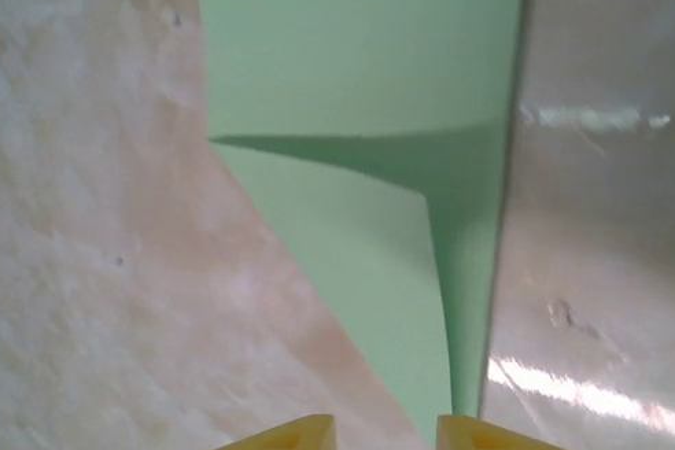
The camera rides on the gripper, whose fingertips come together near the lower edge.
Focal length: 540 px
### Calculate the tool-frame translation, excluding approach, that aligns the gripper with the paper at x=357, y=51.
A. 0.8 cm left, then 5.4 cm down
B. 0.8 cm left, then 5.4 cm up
B. 0.8 cm left, then 5.4 cm up

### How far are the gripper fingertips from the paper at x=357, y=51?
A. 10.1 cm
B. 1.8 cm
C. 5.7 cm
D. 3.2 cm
A. 10.1 cm

